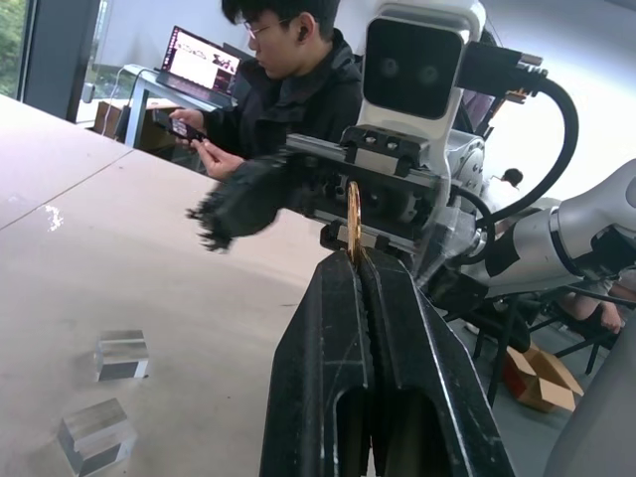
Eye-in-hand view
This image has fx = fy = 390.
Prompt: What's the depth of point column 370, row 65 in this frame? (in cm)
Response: 16.4 centimetres

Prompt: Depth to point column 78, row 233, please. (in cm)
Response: 38.0 centimetres

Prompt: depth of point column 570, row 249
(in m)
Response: 0.291 metres

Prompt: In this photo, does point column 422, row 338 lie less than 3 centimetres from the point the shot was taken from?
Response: no

